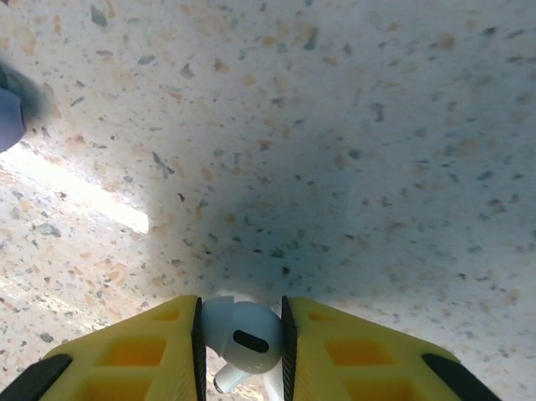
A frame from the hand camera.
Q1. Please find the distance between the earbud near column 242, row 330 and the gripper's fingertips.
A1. Roughly 11 millimetres.

